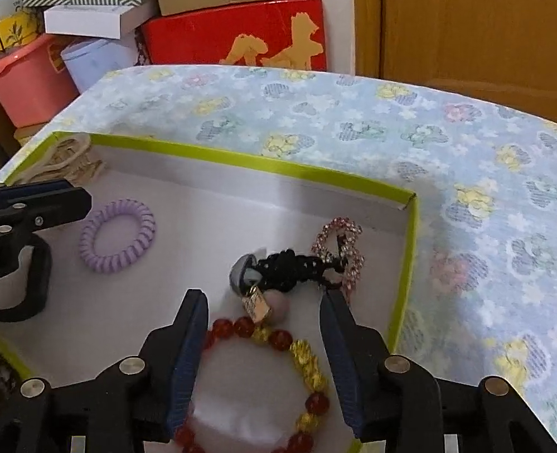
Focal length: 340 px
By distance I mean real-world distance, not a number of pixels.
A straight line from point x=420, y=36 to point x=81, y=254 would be 87.1 centimetres long.
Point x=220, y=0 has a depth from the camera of 58.5 centimetres.
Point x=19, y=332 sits 15.5 centimetres from the camera.
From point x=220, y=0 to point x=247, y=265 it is 65.4 centimetres.
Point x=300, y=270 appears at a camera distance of 15.3 centimetres.
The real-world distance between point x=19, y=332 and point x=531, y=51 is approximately 115.2 centimetres.
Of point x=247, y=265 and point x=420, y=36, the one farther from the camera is point x=420, y=36.
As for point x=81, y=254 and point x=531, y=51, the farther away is point x=531, y=51.
